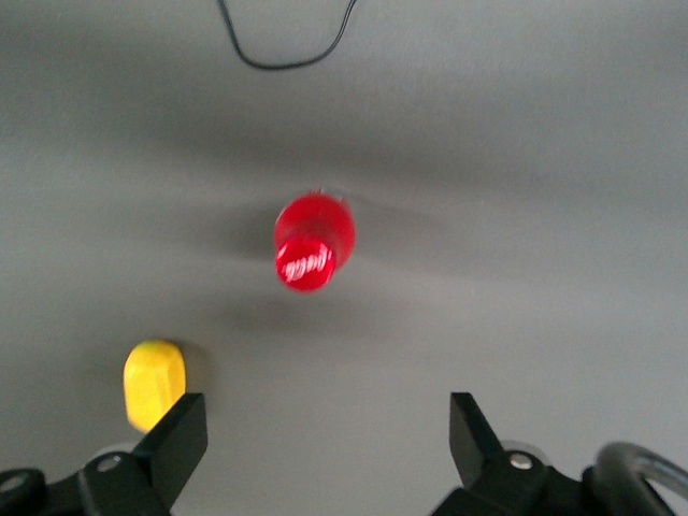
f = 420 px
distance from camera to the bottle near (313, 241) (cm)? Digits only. 18.8
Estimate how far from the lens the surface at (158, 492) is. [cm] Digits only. 10.6
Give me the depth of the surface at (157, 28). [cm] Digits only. 32.5
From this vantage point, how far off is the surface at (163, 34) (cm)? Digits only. 32.6
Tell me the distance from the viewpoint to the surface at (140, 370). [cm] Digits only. 34.3
